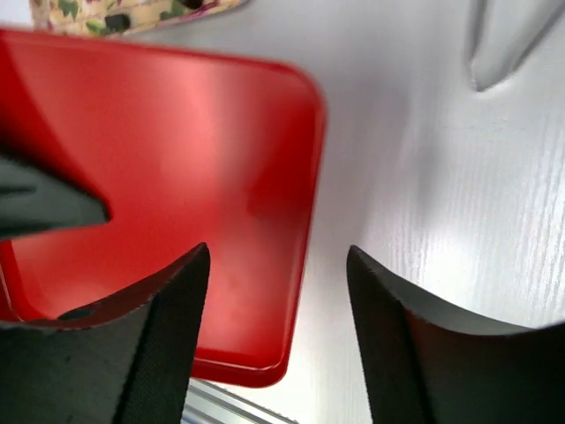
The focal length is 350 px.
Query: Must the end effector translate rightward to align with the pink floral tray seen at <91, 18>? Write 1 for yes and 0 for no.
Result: 0
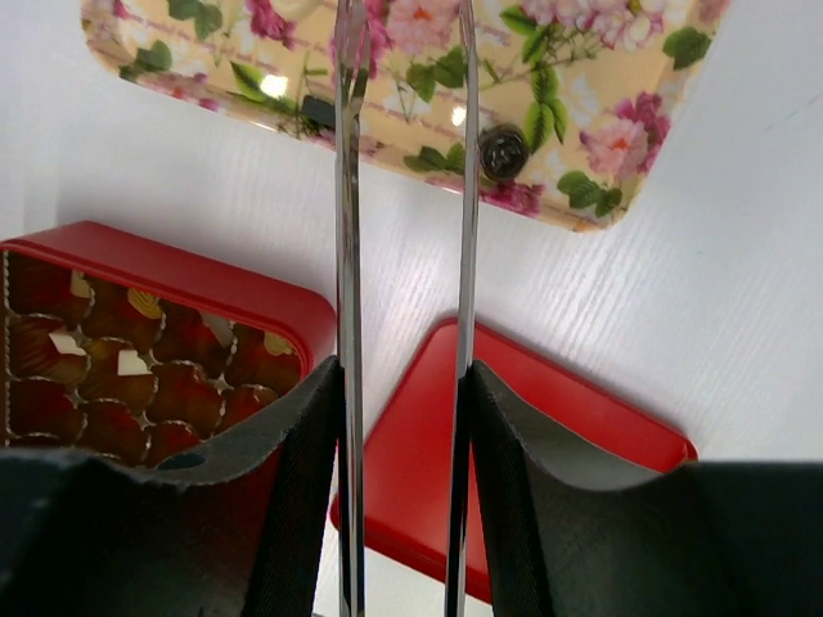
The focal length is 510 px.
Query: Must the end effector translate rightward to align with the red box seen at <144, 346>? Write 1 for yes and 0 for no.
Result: 0
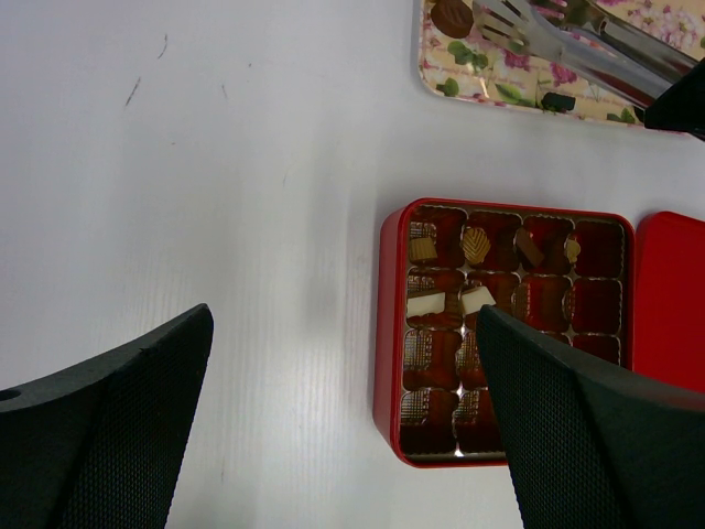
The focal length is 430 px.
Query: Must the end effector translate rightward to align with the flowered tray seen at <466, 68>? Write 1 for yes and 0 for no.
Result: 1
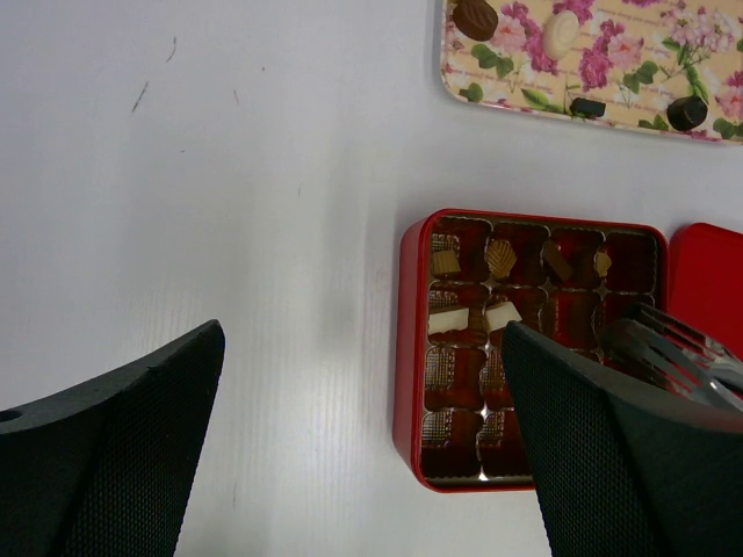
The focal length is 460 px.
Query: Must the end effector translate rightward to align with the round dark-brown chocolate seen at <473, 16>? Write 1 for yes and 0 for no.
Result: 1
